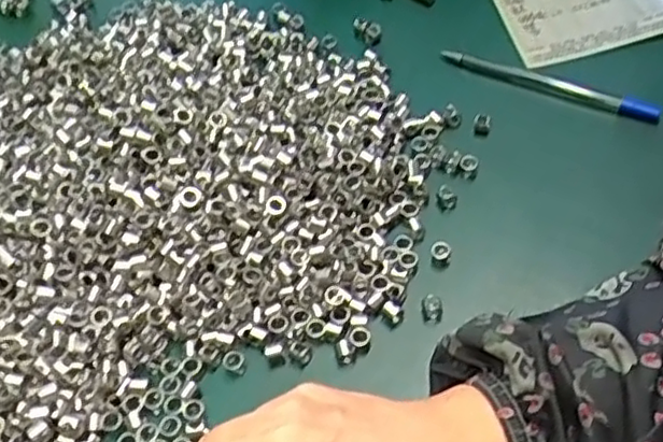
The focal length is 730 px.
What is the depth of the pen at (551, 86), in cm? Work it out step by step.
Edges: (441, 53), (660, 117)
True size across the line of sight ~ 14.1 cm
Size in the image = sqrt((660 - 441)**2 + (117 - 53)**2) = 228 px
Depth = focal length * true size / size in the image = 730 * 14.1 / 228 = 45.1 cm
